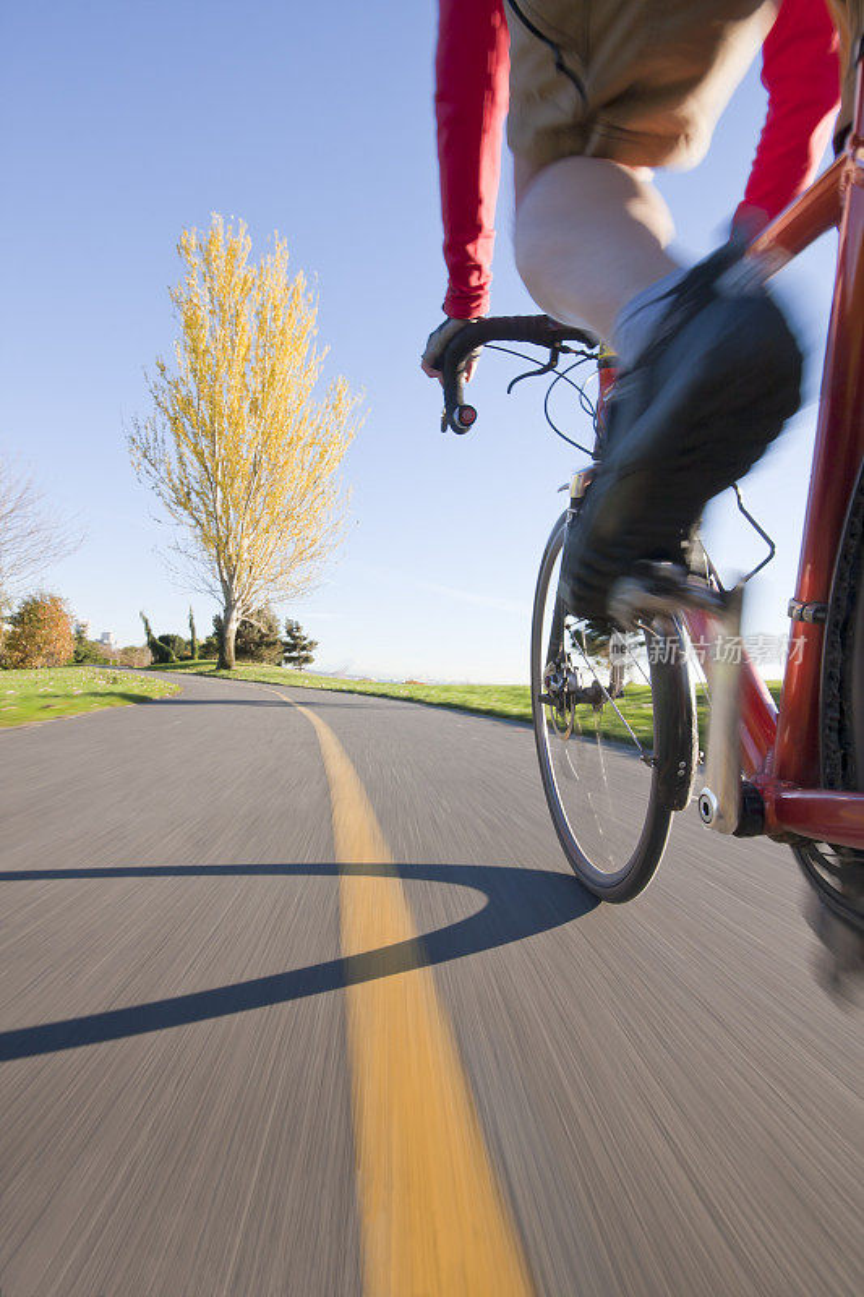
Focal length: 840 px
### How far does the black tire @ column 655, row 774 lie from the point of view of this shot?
around 127.8 centimeters

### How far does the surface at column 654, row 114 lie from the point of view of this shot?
around 97.6 centimeters

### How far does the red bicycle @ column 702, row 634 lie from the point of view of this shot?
around 110.4 centimeters

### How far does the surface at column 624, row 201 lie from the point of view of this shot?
around 98.3 centimeters

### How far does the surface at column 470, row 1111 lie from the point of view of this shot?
around 92.5 centimeters

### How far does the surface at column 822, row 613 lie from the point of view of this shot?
around 99.6 centimeters

